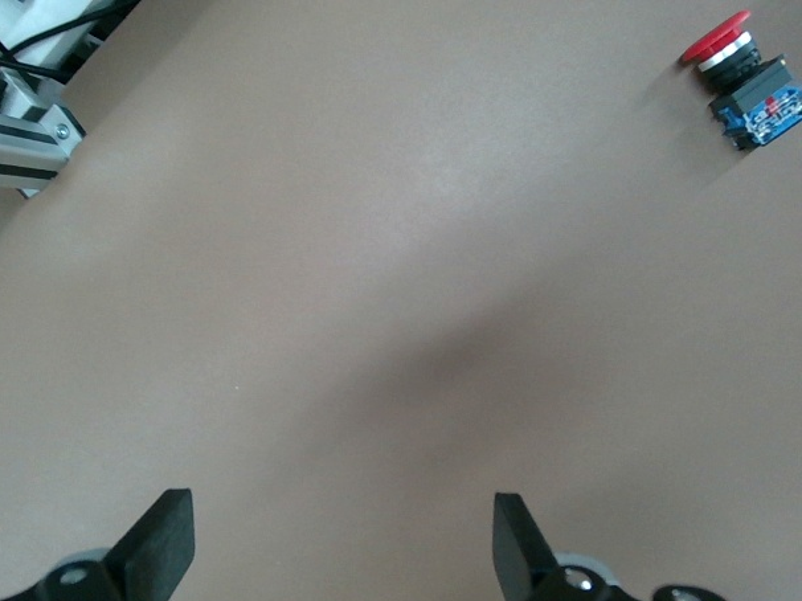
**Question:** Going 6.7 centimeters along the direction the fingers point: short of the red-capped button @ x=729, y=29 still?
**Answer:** Yes

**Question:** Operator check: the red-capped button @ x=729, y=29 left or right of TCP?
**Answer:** Right

